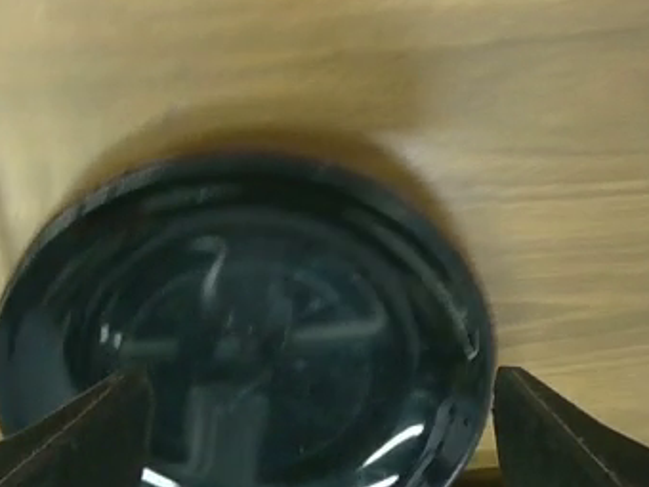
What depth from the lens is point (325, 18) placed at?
20.4 centimetres

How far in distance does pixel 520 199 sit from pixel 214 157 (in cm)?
9.2

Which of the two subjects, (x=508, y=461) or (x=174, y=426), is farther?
(x=174, y=426)

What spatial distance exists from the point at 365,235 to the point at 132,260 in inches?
2.59

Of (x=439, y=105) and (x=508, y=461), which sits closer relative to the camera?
(x=508, y=461)

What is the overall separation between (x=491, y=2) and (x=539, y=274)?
0.09m

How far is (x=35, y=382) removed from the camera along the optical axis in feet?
0.74

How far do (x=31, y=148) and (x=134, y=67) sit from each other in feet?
0.13

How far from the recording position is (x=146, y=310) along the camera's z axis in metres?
0.22

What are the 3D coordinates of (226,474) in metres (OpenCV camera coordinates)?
(-0.033, 0.078, 0.251)

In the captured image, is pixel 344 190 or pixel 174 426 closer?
pixel 344 190

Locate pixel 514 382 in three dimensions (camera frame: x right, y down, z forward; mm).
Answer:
(33, 24, 129)

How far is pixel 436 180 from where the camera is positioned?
22.4cm

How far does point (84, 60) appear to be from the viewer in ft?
0.68

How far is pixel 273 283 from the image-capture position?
223mm

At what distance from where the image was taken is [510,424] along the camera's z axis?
12.8 cm

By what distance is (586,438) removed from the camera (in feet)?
0.33

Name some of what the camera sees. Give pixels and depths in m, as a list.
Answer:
- glossy black plate [241,358]: 0.233 m
